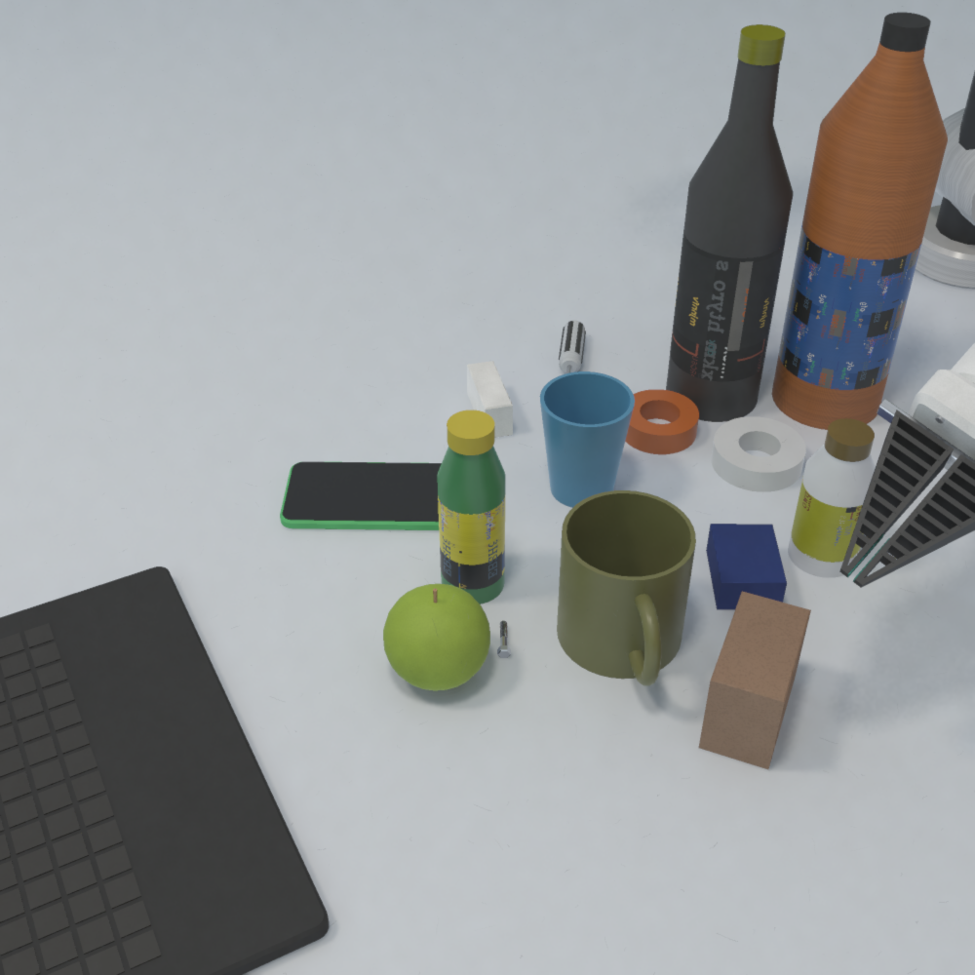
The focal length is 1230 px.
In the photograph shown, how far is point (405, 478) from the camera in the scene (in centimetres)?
92.7

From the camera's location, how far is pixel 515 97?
4.915 feet

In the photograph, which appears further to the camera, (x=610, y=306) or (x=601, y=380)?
(x=610, y=306)

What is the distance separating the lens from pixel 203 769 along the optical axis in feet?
2.352

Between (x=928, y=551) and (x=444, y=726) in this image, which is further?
(x=444, y=726)

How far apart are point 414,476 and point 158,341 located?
1.011 ft

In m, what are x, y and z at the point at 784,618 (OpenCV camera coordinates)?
(0.179, 0.079, 0.739)

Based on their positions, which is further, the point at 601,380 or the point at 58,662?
the point at 601,380

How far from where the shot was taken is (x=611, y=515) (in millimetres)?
801

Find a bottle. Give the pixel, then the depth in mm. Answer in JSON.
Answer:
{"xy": [861, 234], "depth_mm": 874}

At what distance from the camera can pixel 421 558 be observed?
2.859 feet

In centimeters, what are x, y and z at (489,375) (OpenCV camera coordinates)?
(0.2, -9.0, 99.0)

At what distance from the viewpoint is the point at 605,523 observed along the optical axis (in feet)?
2.639

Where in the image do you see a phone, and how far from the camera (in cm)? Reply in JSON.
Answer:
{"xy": [362, 496], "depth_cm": 91.0}

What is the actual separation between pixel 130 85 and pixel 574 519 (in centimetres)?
104.0

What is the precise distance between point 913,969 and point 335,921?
302mm

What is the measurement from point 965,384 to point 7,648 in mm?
601

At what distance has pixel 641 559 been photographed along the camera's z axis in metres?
0.823

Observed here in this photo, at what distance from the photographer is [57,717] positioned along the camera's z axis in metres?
0.746
